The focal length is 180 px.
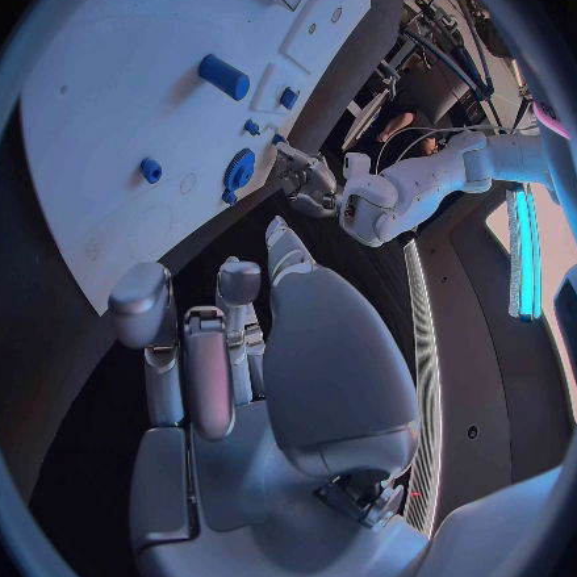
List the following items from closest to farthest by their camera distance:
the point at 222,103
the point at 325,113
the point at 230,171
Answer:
the point at 222,103 < the point at 230,171 < the point at 325,113

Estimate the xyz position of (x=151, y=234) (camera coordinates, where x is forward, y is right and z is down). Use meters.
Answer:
(0.163, -0.156, -0.051)

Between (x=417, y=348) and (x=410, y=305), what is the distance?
0.477m

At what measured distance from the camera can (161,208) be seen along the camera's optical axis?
15.4 centimetres

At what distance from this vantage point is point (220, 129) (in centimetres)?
15.6

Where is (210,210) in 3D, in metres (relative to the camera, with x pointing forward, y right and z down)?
(0.266, -0.127, -0.104)

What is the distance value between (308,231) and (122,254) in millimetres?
1088

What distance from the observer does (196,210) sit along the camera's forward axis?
0.226 metres

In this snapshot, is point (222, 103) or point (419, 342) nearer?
point (222, 103)

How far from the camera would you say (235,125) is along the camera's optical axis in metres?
0.176

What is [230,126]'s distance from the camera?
0.169 m

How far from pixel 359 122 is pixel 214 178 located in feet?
5.316

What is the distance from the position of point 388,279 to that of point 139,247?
1.899 metres

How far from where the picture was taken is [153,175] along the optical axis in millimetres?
96

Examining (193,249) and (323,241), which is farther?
(323,241)

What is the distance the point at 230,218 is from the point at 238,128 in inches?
8.61

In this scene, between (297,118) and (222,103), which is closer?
(222,103)

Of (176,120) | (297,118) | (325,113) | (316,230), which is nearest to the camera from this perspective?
(176,120)

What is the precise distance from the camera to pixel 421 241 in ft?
8.076

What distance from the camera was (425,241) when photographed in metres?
2.388

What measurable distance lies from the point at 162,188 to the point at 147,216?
0.028m

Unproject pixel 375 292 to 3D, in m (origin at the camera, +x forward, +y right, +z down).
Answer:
(1.359, 0.711, 0.023)

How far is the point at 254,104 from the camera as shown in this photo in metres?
0.169
